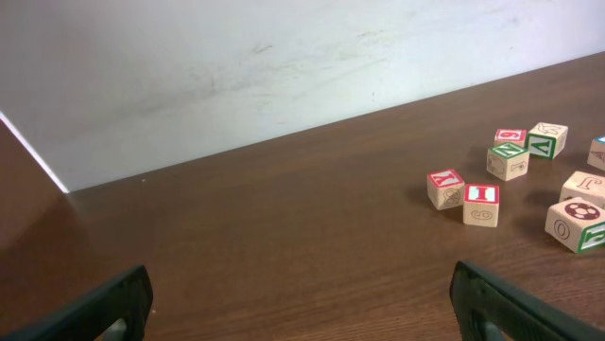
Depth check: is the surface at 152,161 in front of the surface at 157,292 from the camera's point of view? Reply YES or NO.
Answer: NO
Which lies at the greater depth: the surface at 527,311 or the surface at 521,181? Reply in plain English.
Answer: My answer is the surface at 521,181.
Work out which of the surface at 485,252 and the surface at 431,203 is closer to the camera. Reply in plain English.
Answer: The surface at 485,252, by the look of it.
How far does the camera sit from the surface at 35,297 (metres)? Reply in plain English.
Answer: 0.394 m or so.
